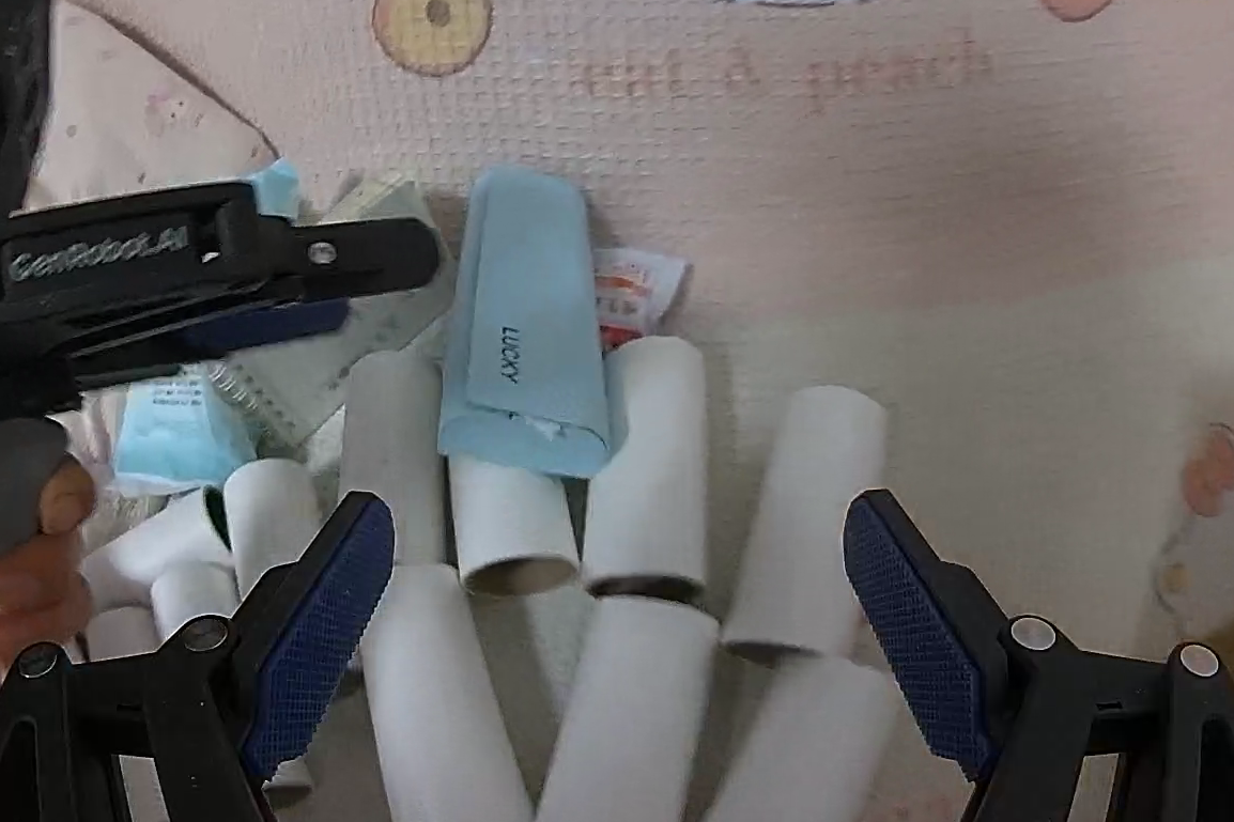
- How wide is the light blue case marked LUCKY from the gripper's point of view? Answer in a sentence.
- The width of the light blue case marked LUCKY is 55 millimetres.
